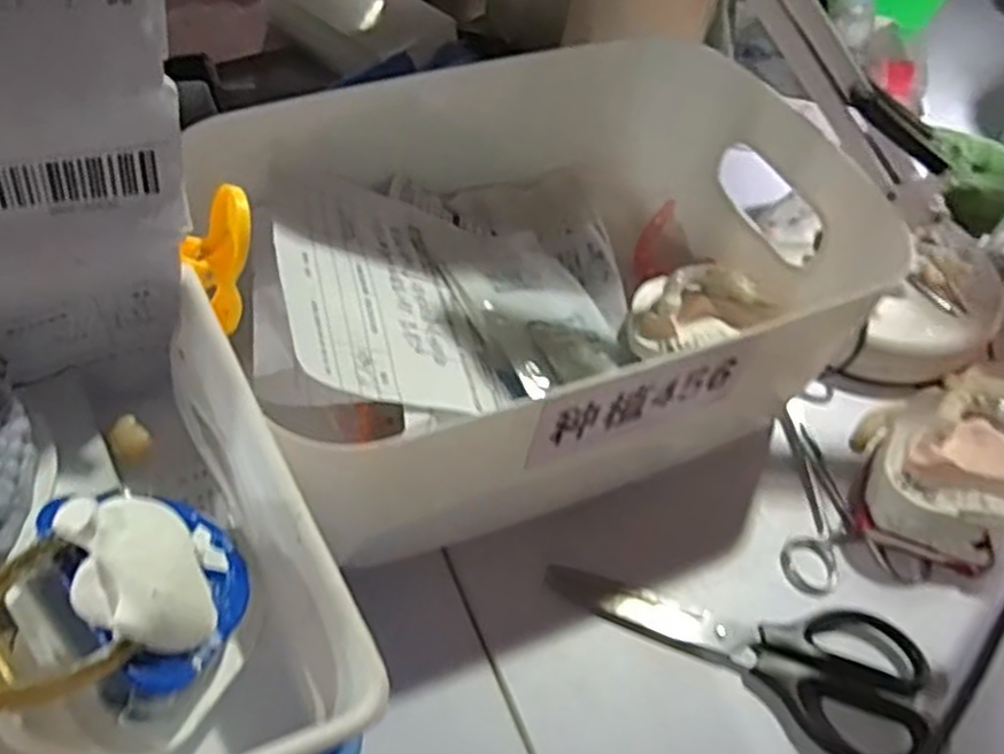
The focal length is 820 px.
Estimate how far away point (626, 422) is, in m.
0.352
